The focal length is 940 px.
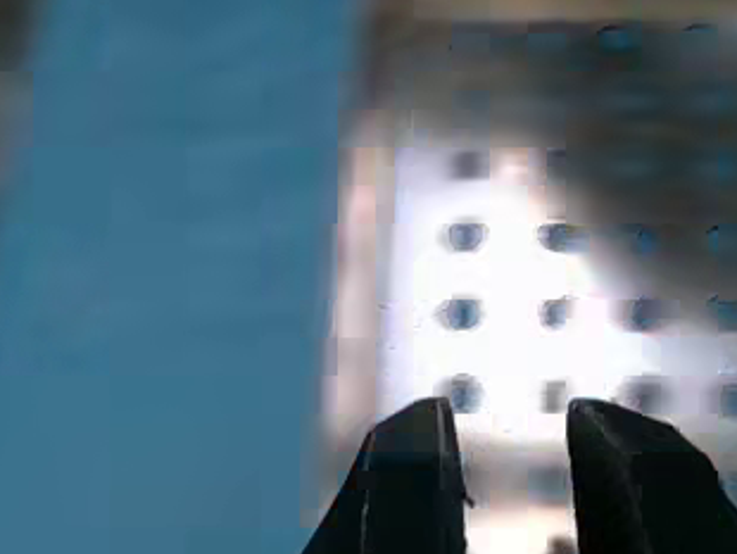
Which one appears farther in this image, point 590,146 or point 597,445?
point 590,146

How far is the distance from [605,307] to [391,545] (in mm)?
75

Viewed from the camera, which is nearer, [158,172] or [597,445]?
[597,445]

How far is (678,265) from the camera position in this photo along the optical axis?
13.6 centimetres

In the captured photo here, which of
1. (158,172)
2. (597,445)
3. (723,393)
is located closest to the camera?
(597,445)

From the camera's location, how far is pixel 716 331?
0.430 feet

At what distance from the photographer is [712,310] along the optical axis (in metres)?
0.13

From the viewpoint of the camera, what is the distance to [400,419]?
0.09 meters

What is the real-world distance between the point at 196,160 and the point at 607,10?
0.07 metres

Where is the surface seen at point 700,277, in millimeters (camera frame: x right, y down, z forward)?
(48, 0, 135)

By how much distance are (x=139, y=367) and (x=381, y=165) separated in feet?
0.16

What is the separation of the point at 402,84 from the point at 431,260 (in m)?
0.03

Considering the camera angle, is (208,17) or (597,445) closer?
(597,445)

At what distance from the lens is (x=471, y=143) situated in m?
0.15

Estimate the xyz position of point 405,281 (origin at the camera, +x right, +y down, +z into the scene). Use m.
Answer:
(0.006, 0.001, 0.140)

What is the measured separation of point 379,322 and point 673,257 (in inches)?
1.74

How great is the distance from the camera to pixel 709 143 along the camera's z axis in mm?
144

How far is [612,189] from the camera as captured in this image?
14.2 cm

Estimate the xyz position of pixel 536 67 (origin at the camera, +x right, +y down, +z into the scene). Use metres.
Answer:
(0.027, -0.033, 0.153)

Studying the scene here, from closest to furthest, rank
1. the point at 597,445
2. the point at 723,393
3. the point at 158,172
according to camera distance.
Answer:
the point at 597,445 → the point at 723,393 → the point at 158,172

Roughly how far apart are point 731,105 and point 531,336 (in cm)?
5.0

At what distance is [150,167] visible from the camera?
0.17 meters

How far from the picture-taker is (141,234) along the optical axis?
16.0cm
